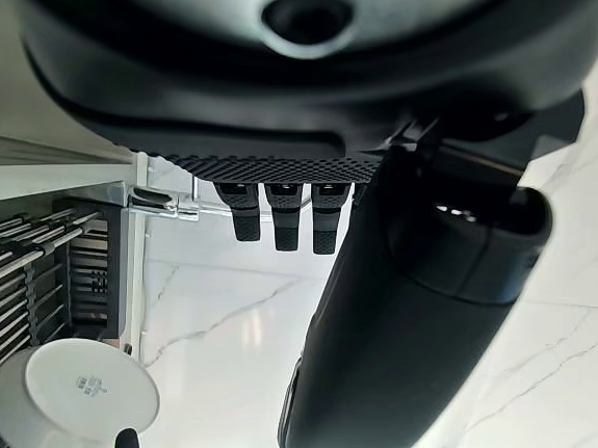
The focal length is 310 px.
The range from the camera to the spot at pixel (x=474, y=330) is 5.3 cm.
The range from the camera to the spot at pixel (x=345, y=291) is 5.9 cm.
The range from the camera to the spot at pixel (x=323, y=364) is 6.5 cm.
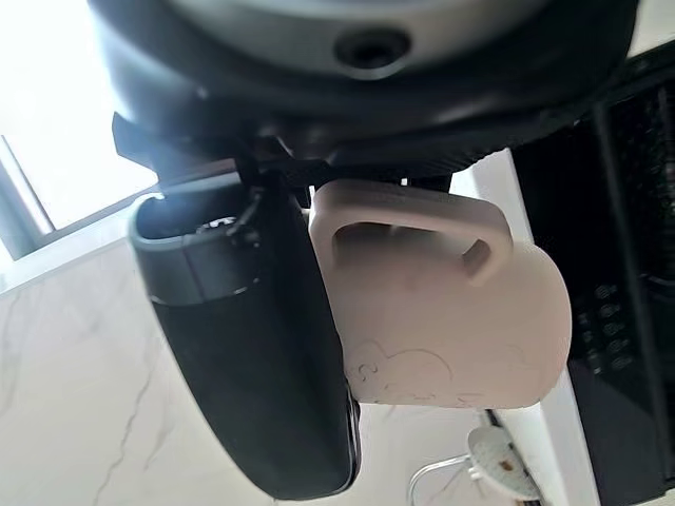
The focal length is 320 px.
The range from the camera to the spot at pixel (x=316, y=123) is 4.8 cm.
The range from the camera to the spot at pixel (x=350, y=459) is 7.5 cm.
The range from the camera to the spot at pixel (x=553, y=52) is 4.2 cm.
